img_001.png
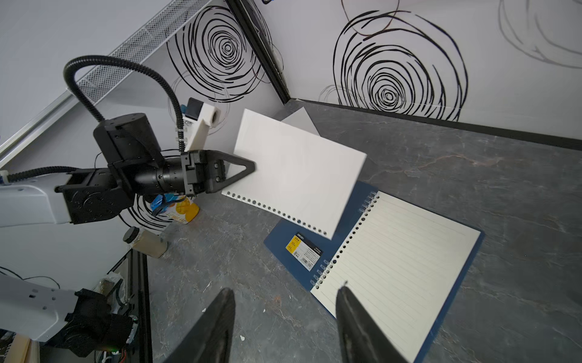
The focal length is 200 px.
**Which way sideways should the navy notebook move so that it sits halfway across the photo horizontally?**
left

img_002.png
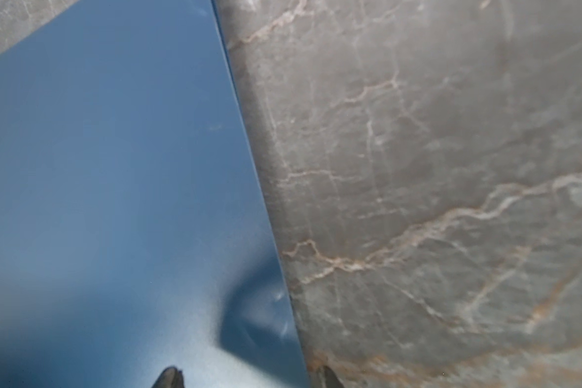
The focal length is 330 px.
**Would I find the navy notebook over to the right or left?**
left

